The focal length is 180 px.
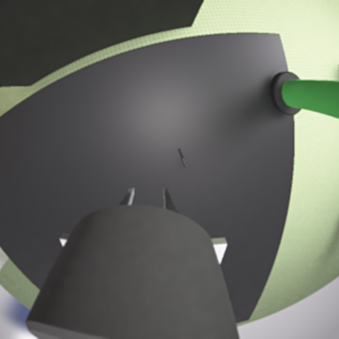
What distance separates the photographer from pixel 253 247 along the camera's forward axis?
1.484 ft

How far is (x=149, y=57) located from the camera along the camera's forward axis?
0.259 m

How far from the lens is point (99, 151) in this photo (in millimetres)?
320

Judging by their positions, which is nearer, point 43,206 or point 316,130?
point 43,206

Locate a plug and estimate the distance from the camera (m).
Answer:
[183,159], 0.327 m

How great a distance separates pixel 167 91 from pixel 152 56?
6.8 cm

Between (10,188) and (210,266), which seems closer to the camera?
(210,266)

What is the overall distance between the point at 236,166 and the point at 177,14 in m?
0.750

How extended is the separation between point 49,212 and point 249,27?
53.11 inches

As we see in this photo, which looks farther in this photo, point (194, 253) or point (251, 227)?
point (251, 227)

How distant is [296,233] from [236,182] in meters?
1.773

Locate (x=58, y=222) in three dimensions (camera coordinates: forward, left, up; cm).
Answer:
(38.5, 28.9, -14.0)

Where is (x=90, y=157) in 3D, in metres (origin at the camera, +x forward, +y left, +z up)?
(0.323, 0.156, 0.024)

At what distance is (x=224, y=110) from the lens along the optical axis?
0.302m

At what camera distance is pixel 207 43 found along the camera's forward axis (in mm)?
252

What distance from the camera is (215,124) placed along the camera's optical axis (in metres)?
0.312

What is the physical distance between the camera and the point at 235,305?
2.080 ft

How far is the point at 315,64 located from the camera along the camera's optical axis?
845 millimetres
